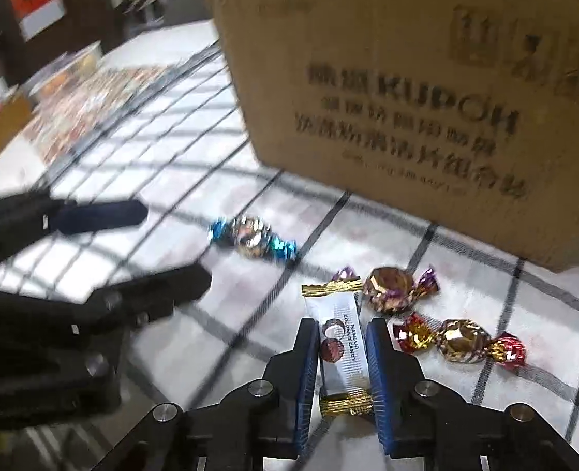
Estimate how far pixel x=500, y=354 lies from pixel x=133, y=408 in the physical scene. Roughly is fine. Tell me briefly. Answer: Straight-line distance, pixel x=133, y=408 to pixel x=500, y=354: 8 in.
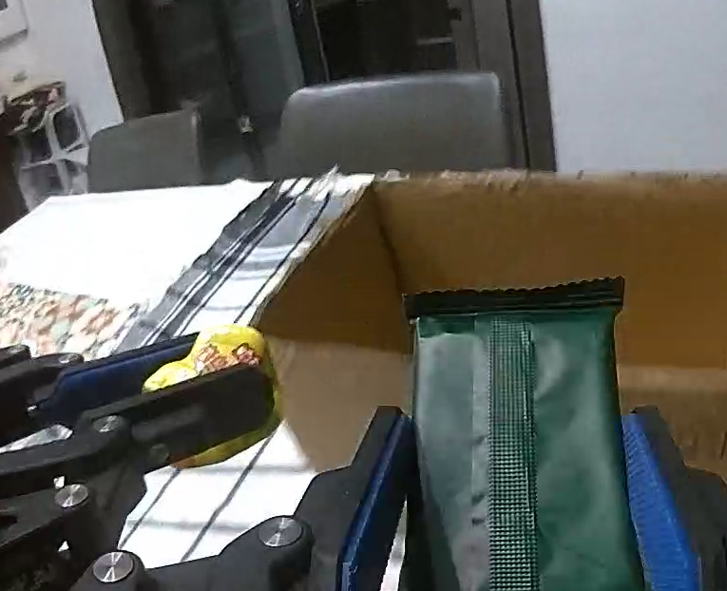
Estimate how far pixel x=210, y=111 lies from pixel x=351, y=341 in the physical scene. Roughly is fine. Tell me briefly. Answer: Straight-line distance, pixel x=351, y=341 to pixel x=210, y=111: 75 in.
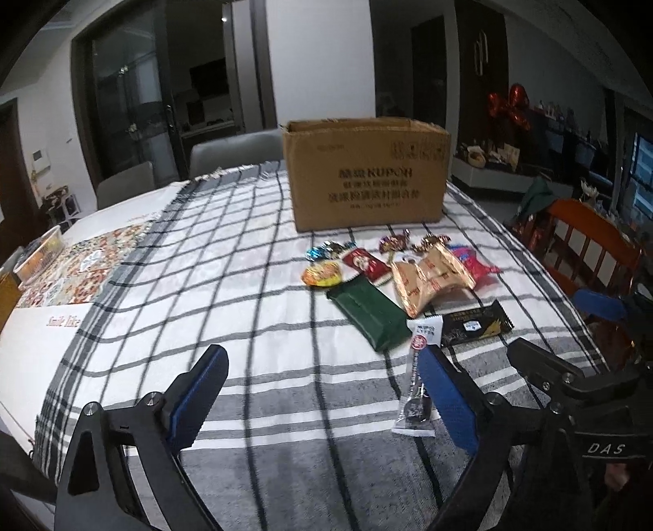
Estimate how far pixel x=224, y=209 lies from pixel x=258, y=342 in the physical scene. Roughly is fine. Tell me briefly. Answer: Straight-line distance, pixel x=258, y=342 to pixel x=224, y=209: 14 in.
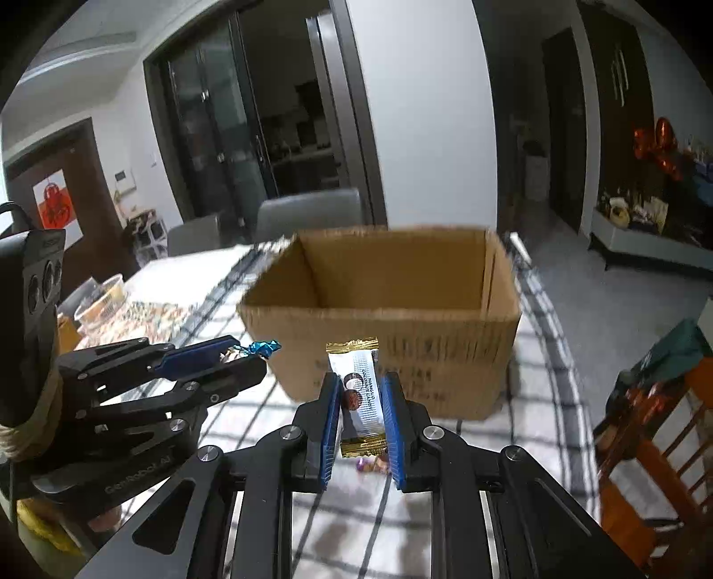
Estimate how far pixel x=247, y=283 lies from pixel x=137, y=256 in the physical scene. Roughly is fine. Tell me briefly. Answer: Straight-line distance, pixel x=137, y=256 to pixel x=247, y=283: 82 in.
